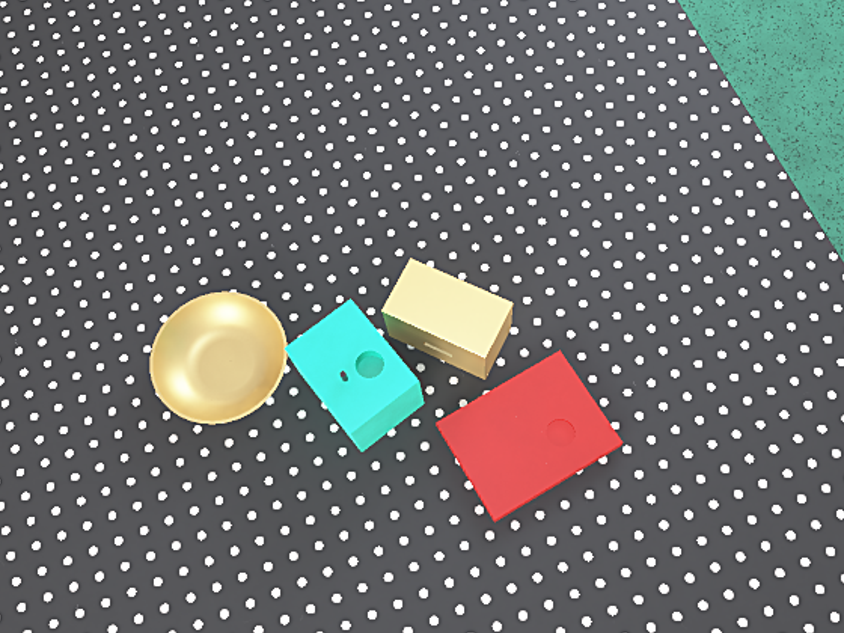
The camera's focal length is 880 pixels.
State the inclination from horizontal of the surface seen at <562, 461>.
0°

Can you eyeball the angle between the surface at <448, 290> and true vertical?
90°

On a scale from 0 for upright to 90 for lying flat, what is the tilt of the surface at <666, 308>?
90°

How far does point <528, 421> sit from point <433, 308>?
0.139 metres

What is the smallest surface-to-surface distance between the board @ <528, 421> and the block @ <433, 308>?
0.015 metres

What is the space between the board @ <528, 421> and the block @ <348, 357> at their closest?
0.025 metres

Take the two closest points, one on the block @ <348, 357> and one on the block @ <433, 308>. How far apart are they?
0.016 metres

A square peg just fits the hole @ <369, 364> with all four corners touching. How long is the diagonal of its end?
0.026 metres

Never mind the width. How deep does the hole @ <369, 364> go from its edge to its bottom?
0.015 metres

